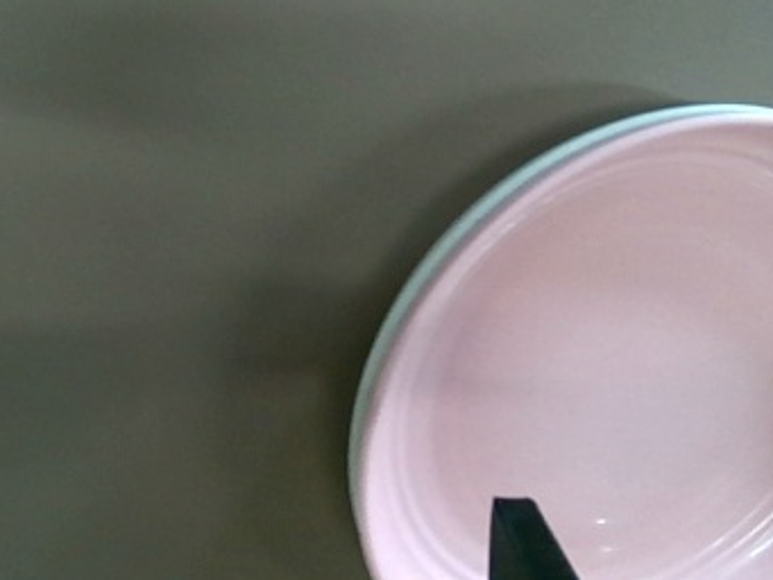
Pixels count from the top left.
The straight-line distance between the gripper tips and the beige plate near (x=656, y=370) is 179 millimetres.
